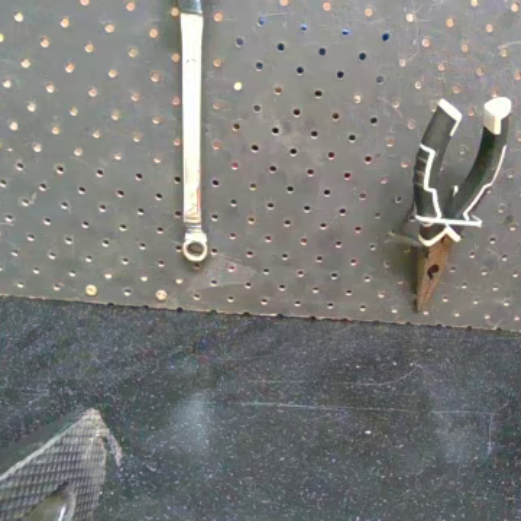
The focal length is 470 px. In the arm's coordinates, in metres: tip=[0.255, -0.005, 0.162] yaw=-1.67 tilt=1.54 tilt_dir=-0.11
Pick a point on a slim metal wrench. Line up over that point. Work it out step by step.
Slim metal wrench: at (193, 96)
Spot straight below the gripper: below the image
Error right in the image: about -0.098 m
Error up in the image: about 0.236 m
Image right, in the arm's axes = (cos(yaw), sin(yaw)) = (cos(-1.67), sin(-1.67)) = (-0.099, -0.995)
Image up, in the arm's axes = (-sin(yaw), cos(yaw)) = (0.995, -0.099)
Move = error right * image right + error up * image up = -0.098 * (-0.099, -0.995) + 0.236 * (0.995, -0.099) = (0.245, 0.074) m
New position = tip + move = (0.255, -0.005) + (0.245, 0.074) = (0.500, 0.069) m
Length of the move = sqrt(0.245^2 + 0.074^2) = 0.256 m
Already lined up (within 0.02 m)? 0.256 >= 0.02, so no
